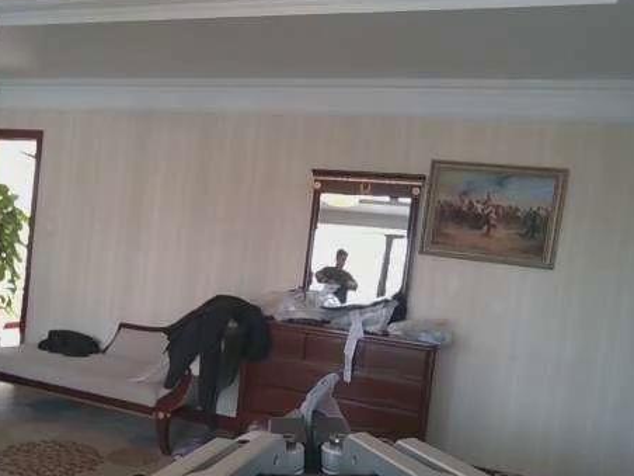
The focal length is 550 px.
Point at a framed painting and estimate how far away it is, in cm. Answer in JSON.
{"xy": [490, 212], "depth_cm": 346.8}
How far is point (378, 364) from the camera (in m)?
3.230
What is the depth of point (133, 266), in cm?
430.7
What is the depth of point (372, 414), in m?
3.247
